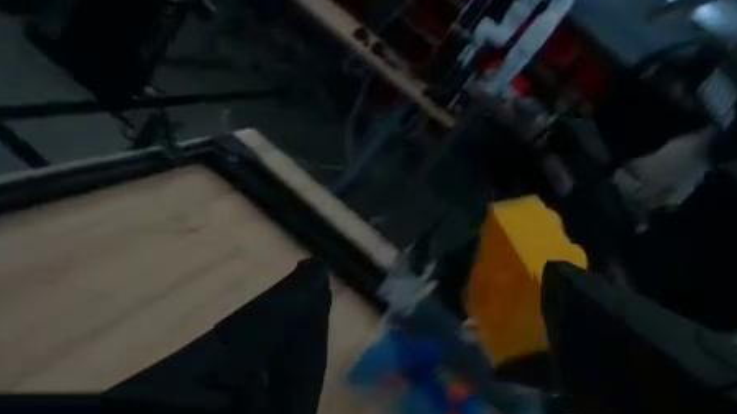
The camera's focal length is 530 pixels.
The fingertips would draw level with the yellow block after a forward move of seven centimetres.
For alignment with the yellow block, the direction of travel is right.
